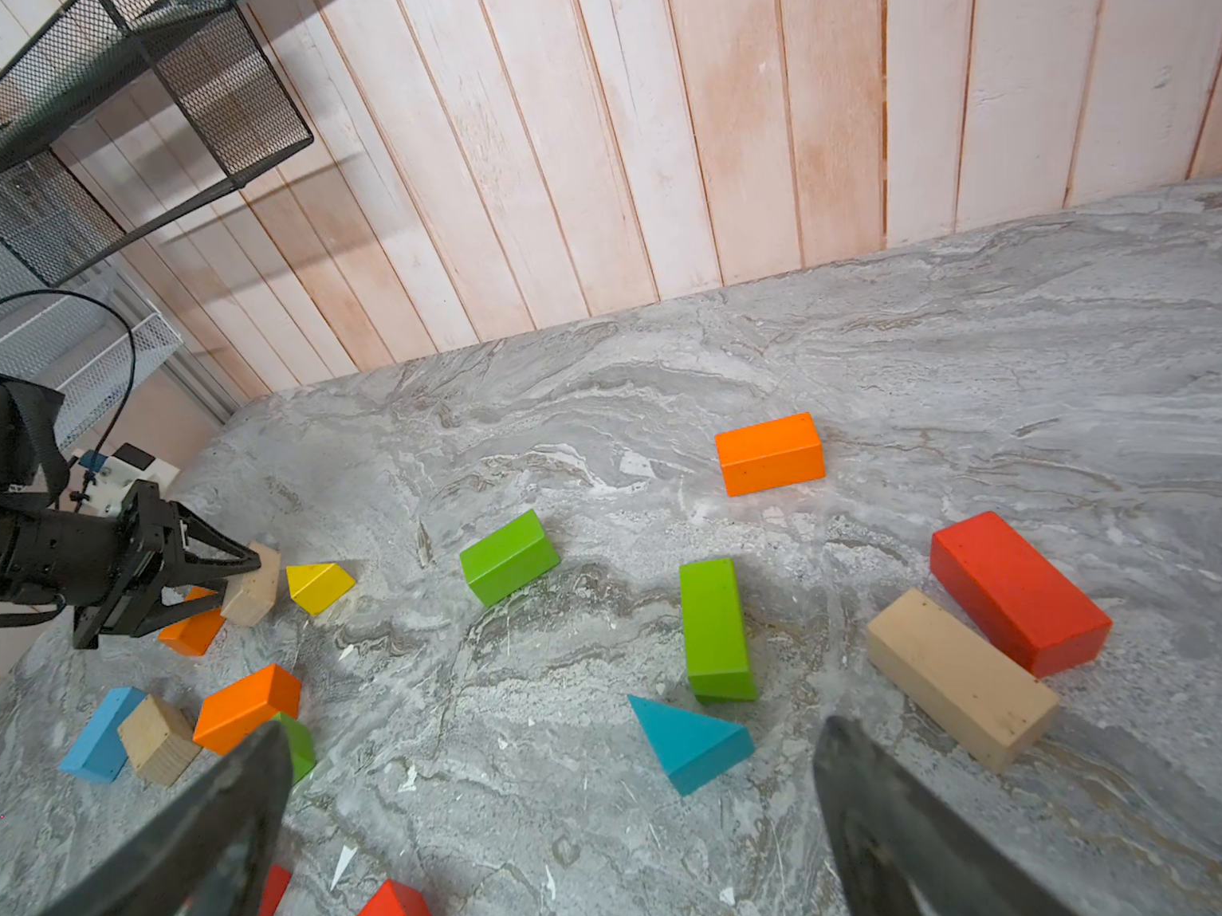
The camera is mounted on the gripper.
**Question:** What is the maximum extent of the green brick at pixel (510, 557) in centimetres? Round it. Digits only.
**Answer:** 6

**Question:** What width must the gripper clear to close on the tan block at pixel (988, 703) in centimetres? Round it. Digits only.
**Answer:** 4

**Question:** Which is nearer to the camera, would you say: the red brick at pixel (1036, 617) or the green brick at pixel (510, 557)?
**Answer:** red brick

**Question:** Does a 1.7 centimetres opening suffice to grasp the green brick at pixel (510, 557) across its width? (Y/N)
**Answer:** N

**Question:** Measure the tan block at pixel (988, 703) to the green brick at pixel (510, 557), straight line. I need it in centimetres. Round it. Digits only.
**Answer:** 25

